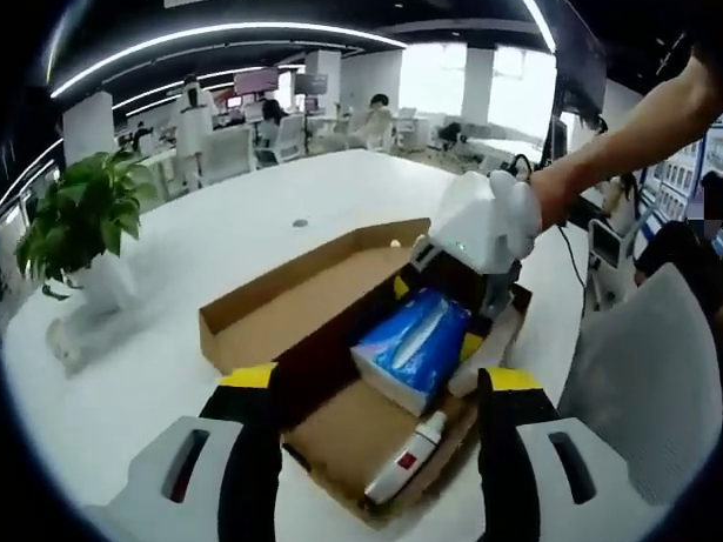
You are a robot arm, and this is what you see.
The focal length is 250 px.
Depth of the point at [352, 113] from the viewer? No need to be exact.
The depth of the point at [352, 113] is 129 inches.
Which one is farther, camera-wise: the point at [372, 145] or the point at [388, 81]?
Of the point at [372, 145] and the point at [388, 81], the more remote from the camera is the point at [388, 81].
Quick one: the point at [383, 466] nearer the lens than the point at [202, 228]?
Yes.
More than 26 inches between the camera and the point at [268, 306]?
No.
